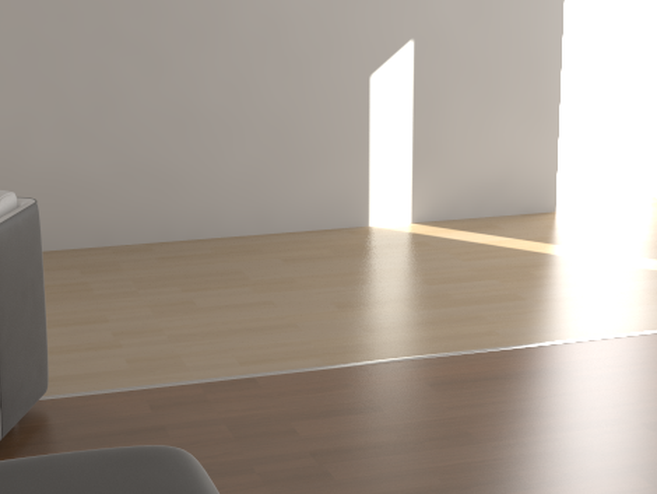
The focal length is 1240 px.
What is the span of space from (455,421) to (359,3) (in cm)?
285

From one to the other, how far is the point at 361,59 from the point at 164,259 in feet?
4.63

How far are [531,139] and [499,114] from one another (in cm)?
23

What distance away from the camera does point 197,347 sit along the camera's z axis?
4449mm

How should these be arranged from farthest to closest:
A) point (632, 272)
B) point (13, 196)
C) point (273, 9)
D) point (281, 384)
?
point (273, 9) → point (632, 272) → point (281, 384) → point (13, 196)

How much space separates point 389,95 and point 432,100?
0.24 meters

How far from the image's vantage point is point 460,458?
351cm

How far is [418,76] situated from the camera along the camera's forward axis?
245 inches

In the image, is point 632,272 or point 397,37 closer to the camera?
point 632,272

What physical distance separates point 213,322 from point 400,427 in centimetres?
123

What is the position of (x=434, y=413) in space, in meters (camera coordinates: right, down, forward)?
(0.32, 0.51, 3.84)

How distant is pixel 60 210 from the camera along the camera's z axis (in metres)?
5.81

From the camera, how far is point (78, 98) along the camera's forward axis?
5.72m

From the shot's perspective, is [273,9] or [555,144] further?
[555,144]

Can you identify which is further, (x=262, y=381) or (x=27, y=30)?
(x=27, y=30)

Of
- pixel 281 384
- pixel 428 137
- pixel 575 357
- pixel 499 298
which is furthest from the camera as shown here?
pixel 428 137

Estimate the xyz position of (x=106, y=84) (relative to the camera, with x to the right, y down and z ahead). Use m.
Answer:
(-1.04, -0.76, 5.75)

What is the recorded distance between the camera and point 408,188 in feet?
20.8

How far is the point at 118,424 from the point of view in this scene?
12.3 feet

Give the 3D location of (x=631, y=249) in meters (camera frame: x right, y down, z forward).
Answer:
(1.41, 0.01, 5.85)

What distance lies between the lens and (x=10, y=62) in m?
5.58

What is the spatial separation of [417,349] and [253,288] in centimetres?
100

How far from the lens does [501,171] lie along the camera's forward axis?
21.3 ft
